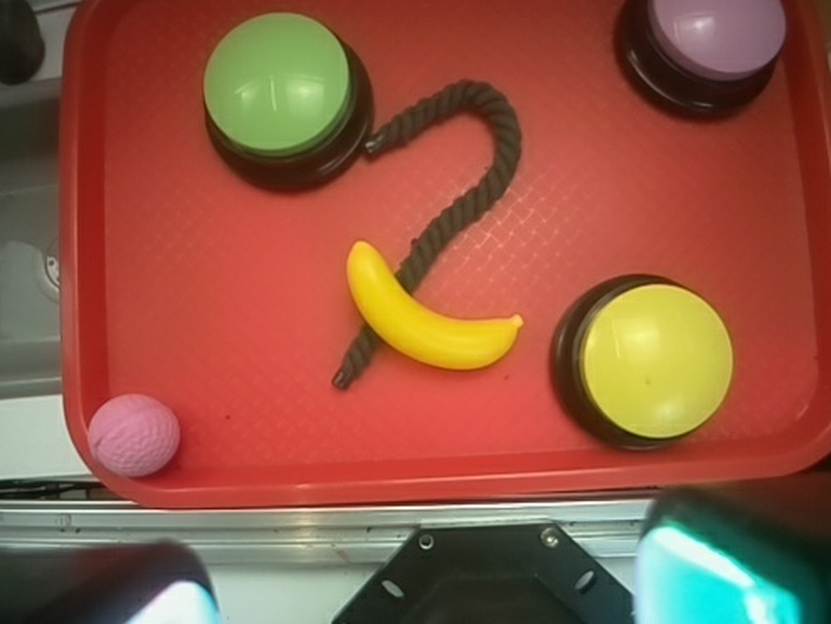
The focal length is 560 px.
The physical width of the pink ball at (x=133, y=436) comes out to 4 centimeters.
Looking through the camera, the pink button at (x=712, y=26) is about 26 centimeters away.
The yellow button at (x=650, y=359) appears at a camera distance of 25 centimeters.
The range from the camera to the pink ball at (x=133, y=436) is 25 centimeters.
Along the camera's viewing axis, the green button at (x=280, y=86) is 25 centimeters out.
